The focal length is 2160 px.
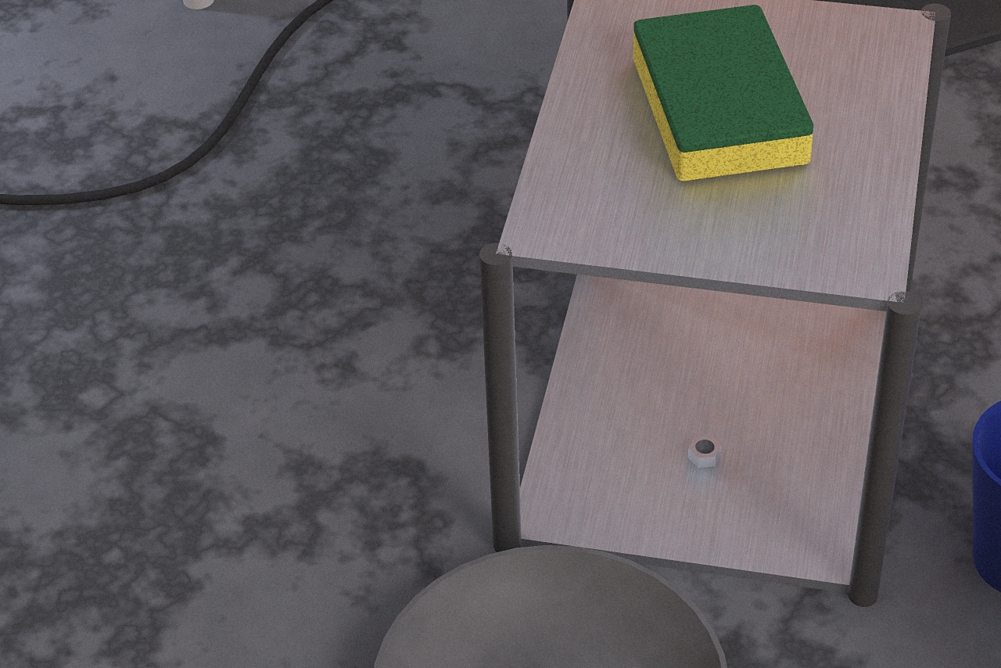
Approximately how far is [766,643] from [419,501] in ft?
0.686

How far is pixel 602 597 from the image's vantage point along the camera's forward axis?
3.672 feet

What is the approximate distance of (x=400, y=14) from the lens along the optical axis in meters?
1.518

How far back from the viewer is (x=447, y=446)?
4.010ft

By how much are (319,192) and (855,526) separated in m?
0.425

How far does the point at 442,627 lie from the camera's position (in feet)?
3.633

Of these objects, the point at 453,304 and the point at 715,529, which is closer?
the point at 715,529

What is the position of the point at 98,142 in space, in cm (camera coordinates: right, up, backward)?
(-26.6, 12.6, -142.5)

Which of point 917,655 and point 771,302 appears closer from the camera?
point 917,655

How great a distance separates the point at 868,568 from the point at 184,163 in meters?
0.540

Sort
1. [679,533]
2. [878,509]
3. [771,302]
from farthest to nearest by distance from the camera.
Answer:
[771,302]
[679,533]
[878,509]

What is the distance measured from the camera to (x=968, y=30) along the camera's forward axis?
4.820ft

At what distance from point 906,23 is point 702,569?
308 mm

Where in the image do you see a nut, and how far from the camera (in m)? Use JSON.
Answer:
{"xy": [706, 445], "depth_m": 1.203}

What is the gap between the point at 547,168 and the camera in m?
1.063

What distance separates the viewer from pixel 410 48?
4.884ft

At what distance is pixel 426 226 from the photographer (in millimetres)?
1357

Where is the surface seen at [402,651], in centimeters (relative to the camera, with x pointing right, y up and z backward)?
(-5.0, -16.0, -108.9)
